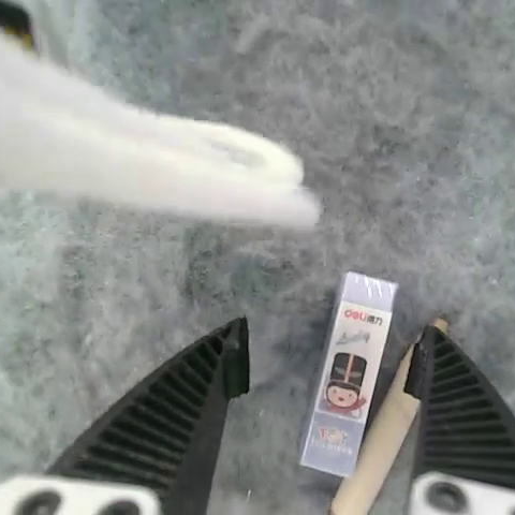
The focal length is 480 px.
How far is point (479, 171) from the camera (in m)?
0.160
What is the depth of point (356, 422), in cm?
14.5
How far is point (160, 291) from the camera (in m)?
0.165
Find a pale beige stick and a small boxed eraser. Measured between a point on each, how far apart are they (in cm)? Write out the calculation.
Pale beige stick: pixel (357, 493), depth ≈ 15.2 cm
Small boxed eraser: pixel (362, 315), depth ≈ 14.7 cm
Gap across the image ≈ 5.6 cm
Depth gap = 15.2 − 14.7 = 0.5 cm
Straight-line distance = √(gap across the image² + depth gap²) = √(5.6² + 0.5²) = 5.6 cm
